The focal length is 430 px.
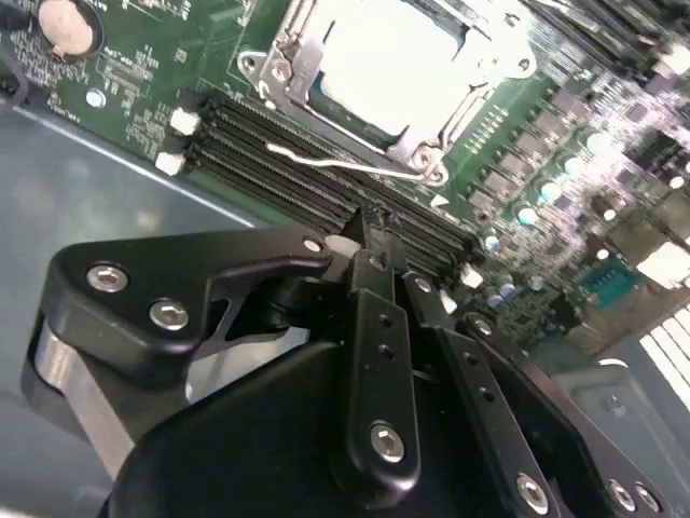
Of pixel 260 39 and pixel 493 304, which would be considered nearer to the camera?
pixel 260 39

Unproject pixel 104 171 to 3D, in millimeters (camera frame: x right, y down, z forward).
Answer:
(-106, -38, 188)

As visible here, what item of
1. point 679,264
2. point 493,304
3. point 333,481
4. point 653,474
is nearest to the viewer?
point 333,481

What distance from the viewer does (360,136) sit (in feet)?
0.61

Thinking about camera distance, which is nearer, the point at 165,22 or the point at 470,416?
the point at 470,416

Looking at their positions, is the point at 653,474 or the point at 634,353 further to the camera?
the point at 634,353

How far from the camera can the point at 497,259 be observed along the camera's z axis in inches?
8.66

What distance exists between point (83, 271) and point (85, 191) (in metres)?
0.15

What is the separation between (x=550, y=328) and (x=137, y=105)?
23.7 cm

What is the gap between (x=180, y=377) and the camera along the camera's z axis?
70 millimetres

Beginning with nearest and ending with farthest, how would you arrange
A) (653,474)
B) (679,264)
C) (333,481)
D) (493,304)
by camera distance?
(333,481) → (653,474) → (679,264) → (493,304)

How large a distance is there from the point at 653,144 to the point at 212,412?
0.678ft

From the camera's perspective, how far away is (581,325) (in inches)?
8.30

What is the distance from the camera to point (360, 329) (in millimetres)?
86

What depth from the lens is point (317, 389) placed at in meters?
0.08

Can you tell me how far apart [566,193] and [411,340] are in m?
0.14

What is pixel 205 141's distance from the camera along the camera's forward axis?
0.18 metres

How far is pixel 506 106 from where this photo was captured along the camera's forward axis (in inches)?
6.96

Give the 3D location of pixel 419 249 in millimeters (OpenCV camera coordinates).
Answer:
(39, -4, 216)

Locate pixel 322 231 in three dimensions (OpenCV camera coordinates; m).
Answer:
(-0.010, -0.013, 0.212)

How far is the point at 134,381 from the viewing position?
0.222ft

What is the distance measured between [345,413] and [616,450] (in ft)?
0.21

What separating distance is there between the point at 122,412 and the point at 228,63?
0.492 ft
